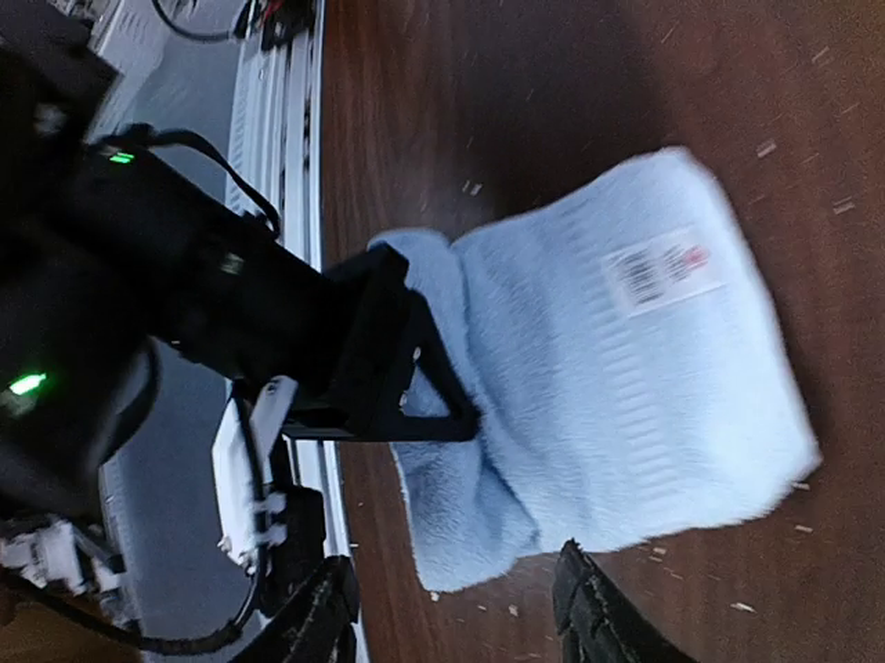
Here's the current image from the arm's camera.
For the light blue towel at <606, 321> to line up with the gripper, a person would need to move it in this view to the left.
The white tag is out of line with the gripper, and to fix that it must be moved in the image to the left.
